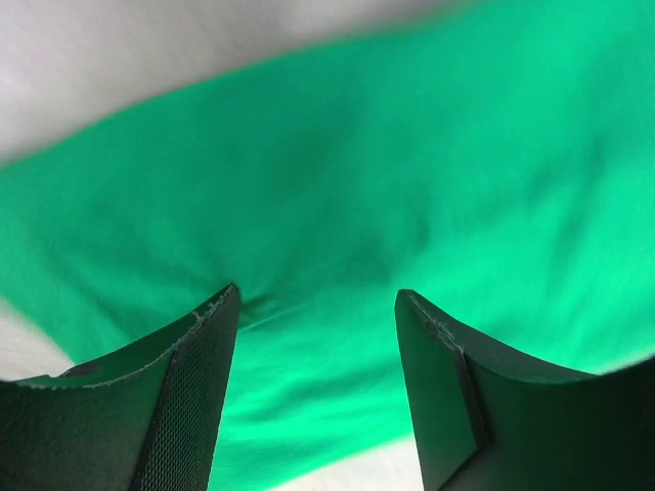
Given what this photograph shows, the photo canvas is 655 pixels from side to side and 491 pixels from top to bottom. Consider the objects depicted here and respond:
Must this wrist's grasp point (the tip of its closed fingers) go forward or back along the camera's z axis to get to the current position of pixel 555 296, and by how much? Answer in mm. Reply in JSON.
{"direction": "forward", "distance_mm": 33}

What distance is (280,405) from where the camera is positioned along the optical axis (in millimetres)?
177

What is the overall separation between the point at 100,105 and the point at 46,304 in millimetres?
72

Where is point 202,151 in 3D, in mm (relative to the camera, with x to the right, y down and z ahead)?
(-40, -30, 126)

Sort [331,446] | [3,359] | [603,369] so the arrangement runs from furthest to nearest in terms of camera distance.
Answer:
[603,369]
[331,446]
[3,359]

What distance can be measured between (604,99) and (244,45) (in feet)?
0.42

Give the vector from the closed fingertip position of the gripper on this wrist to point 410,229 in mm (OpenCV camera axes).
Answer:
(34, -25, 2)

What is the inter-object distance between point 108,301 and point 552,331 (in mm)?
194

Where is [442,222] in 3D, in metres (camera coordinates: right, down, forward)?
(0.043, -0.010, 0.153)

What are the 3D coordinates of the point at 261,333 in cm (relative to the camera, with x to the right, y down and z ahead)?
(-2.7, 3.4, 15.9)

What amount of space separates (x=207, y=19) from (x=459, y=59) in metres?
0.08

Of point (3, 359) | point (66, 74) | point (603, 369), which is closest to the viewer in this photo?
point (66, 74)

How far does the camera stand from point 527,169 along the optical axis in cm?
15.1

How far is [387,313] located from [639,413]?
0.12 meters

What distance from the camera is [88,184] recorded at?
0.12m

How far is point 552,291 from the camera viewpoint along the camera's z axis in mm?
180

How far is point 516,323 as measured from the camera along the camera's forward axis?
0.18 metres

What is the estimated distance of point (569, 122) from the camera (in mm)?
146

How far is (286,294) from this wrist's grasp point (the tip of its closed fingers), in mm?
14

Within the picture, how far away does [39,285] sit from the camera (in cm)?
13.4

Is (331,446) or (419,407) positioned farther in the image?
(331,446)

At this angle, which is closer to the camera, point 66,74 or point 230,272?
point 66,74

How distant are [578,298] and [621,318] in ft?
0.12

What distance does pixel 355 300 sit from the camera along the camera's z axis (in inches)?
6.26

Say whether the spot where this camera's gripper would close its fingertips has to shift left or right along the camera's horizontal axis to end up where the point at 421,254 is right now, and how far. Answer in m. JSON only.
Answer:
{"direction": "right", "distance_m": 0.039}

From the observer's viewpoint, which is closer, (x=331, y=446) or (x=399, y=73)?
(x=399, y=73)

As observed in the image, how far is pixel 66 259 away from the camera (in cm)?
13.2
